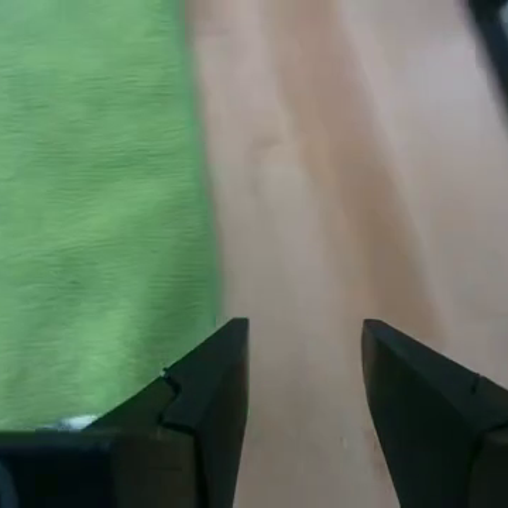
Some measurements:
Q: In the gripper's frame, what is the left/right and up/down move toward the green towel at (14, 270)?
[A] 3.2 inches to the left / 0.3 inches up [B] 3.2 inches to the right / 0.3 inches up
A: [A]
